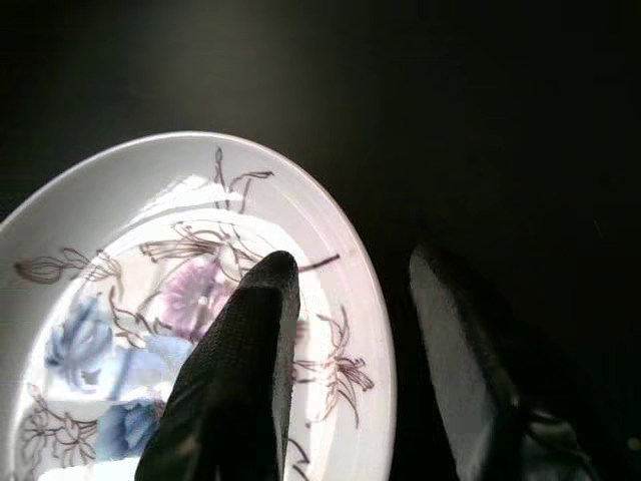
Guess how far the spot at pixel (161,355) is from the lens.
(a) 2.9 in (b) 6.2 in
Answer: (b) 6.2 in
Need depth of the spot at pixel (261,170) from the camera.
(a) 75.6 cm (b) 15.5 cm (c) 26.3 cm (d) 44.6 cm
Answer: (b) 15.5 cm
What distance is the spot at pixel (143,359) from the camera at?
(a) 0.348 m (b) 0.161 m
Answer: (b) 0.161 m
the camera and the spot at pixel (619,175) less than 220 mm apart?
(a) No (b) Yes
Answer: (b) Yes
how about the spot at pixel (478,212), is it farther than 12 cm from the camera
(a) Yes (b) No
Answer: (a) Yes
